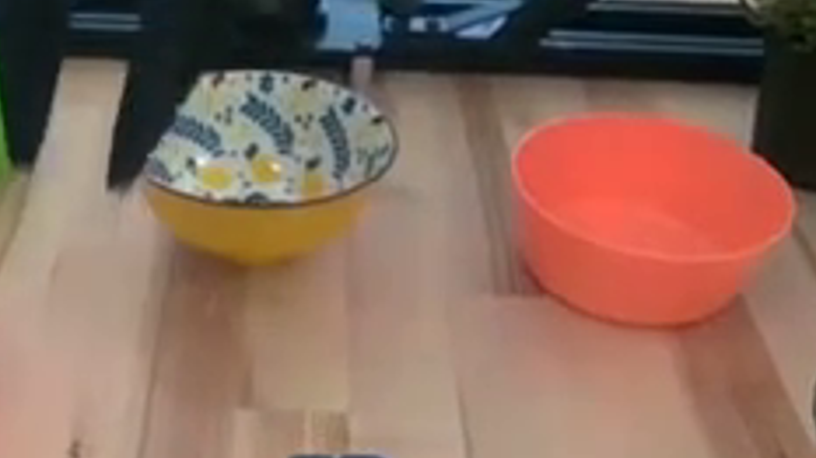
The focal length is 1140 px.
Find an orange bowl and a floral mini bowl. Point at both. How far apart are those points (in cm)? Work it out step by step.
Orange bowl: at (656, 204), depth: about 53.8 cm
Floral mini bowl: at (274, 152), depth: about 55.1 cm
Difference across the image: about 18.3 cm
Depth difference = 55.1 - 53.8 = 1.3 cm
Total distance = sqrt(difference across the image^2 + depth difference^2) = sqrt(18.3^2 + 1.3^2) = 18.3 cm
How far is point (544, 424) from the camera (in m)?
0.436
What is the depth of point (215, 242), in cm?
48.6
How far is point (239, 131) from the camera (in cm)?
55.2
